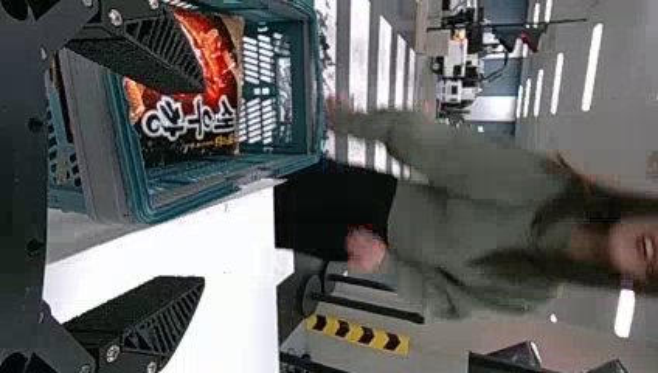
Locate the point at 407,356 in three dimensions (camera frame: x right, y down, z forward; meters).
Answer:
(0.565, 1.243, 2.420)

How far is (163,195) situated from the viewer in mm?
265

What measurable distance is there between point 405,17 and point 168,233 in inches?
213.17

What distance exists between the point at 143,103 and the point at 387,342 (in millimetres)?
2462

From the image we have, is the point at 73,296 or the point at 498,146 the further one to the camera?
the point at 498,146

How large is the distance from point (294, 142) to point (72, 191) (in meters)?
0.289

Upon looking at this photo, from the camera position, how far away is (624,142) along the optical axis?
3.833 metres

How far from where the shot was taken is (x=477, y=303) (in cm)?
85.8

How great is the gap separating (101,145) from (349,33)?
3.106m

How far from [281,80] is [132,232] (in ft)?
0.906

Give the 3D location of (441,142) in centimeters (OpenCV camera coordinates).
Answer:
(26.3, -10.0, 78.8)

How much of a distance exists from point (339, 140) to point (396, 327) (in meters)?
1.600

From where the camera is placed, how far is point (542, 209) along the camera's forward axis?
74.3 centimetres

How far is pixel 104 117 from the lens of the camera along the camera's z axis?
21.2cm

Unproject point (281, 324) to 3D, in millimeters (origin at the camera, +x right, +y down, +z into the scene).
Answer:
(-327, 958, 2310)

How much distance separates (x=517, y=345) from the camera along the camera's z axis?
172.1 centimetres

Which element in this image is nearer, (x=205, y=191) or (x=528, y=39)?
(x=205, y=191)

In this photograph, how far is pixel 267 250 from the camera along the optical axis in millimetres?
669

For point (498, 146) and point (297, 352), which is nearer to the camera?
point (498, 146)

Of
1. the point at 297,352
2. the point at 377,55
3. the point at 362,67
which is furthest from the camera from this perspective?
the point at 377,55

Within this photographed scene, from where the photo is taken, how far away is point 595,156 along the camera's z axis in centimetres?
469.2

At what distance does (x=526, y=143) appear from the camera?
410.16 inches

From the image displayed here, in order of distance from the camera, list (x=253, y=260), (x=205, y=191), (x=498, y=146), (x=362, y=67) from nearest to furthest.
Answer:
(x=205, y=191), (x=253, y=260), (x=498, y=146), (x=362, y=67)
